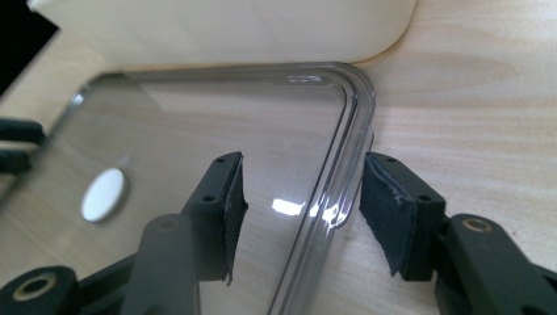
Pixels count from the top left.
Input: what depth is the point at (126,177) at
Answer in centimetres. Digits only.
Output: 18.8
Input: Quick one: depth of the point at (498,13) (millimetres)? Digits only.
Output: 124
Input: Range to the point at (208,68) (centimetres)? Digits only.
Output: 20.3
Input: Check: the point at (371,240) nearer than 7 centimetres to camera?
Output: No
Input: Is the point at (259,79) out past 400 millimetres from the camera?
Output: No
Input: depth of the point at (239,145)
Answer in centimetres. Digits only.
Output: 15.5
